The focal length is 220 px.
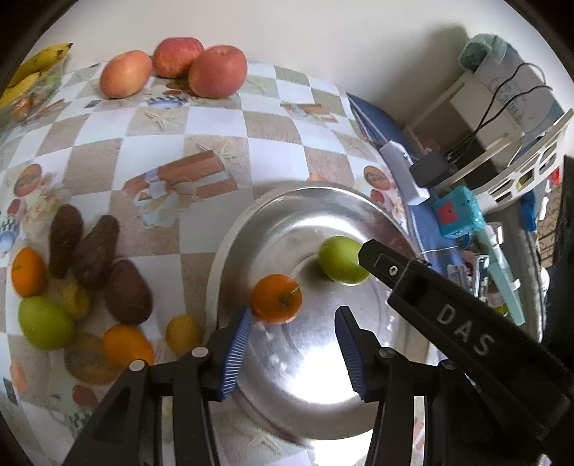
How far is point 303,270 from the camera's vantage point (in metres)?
0.191

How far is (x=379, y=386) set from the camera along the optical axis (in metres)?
0.061

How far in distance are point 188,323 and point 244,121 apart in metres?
0.216

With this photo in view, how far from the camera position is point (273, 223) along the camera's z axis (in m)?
0.180

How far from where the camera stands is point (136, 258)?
0.443ft

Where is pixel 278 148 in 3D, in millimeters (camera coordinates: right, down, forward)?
(-13, -111, 217)

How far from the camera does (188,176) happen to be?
169 millimetres

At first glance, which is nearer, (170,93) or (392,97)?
(170,93)

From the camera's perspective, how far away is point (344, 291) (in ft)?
0.664

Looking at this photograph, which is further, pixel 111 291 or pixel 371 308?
pixel 371 308

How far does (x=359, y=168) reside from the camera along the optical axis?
0.265m

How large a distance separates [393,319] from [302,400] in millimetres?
132

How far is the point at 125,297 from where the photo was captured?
0.103m

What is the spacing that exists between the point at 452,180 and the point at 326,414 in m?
0.540

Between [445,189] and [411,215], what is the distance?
26.0cm

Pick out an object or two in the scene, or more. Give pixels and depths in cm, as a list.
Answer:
- steel bowl (230, 251): 13.7 cm
- checkered tablecloth (215, 122): 19.9 cm
- green apple (341, 259): 16.8 cm

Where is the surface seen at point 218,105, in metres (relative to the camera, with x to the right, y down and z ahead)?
(-0.087, -0.177, 0.214)

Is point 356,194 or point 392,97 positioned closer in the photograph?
point 356,194
